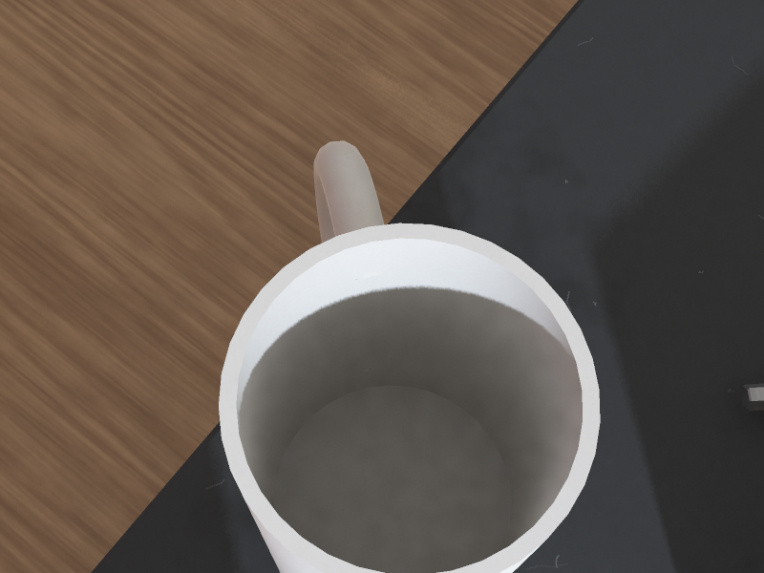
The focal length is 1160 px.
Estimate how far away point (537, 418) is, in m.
0.243
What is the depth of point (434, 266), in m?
0.221
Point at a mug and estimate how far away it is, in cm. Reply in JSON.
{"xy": [405, 396], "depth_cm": 29.9}
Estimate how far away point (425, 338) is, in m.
0.262
